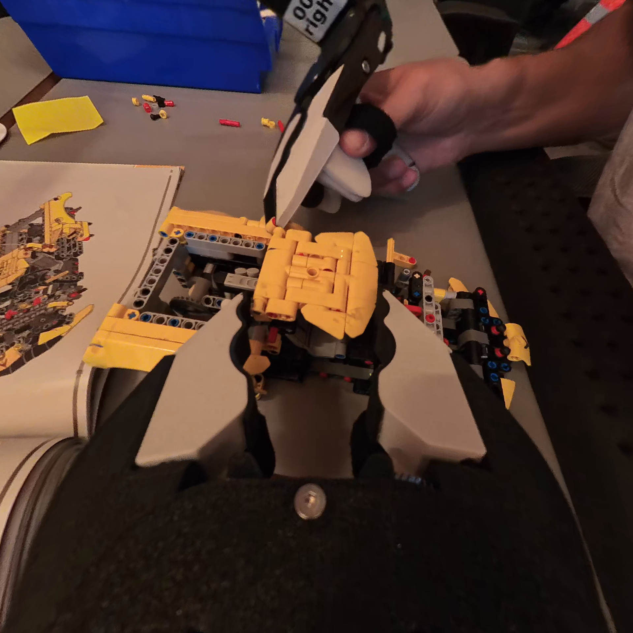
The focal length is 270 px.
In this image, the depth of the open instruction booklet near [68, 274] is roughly 204 millimeters.
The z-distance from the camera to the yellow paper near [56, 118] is 301 millimeters.
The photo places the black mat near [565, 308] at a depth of 195 millimeters.
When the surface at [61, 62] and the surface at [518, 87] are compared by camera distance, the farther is the surface at [61, 62].
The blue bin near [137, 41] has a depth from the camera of 310 millimeters.
